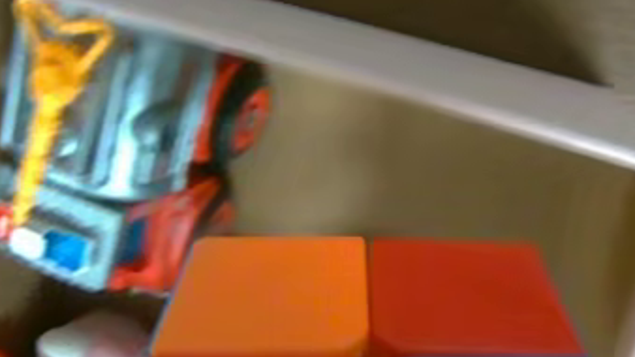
<question>Distance between the point at [395, 132] and the point at [14, 262] please
Options: 14.5 cm | 6.8 cm | 10.0 cm</question>
<answer>14.5 cm</answer>
<question>Is it the point at [32, 284] or the point at [220, 68] that's closer to the camera?
Options: the point at [32, 284] | the point at [220, 68]</question>
<answer>the point at [220, 68]</answer>
<question>Work out which of the point at [38, 324] and the point at [395, 132] is closer to the camera.
Options: the point at [38, 324] | the point at [395, 132]</question>
<answer>the point at [395, 132]</answer>
<question>Can you see whether the point at [14, 262] or the point at [40, 201] is farther from the camera?
Options: the point at [40, 201] | the point at [14, 262]</question>
<answer>the point at [14, 262]</answer>
<question>Would the point at [209, 106] be more than 9.6 cm from the camera in this shot?
Options: Yes | No</question>
<answer>Yes</answer>
